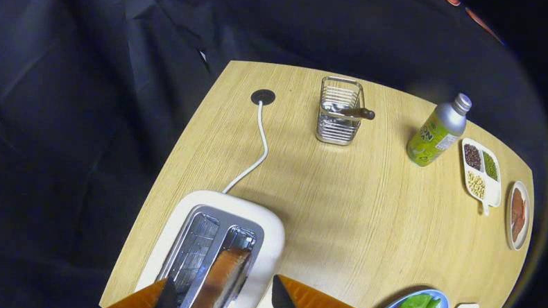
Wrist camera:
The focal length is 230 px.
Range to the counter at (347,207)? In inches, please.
The depth is 14.4 inches.
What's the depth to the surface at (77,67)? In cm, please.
I'd estimate 40.3 centimeters.
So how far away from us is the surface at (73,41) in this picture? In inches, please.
Maybe 14.0 inches.
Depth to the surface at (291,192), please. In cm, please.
38.8 centimeters.
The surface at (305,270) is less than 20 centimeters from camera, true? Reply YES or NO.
NO.
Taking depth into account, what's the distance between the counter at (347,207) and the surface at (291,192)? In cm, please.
Around 10.3 centimeters, point to point.
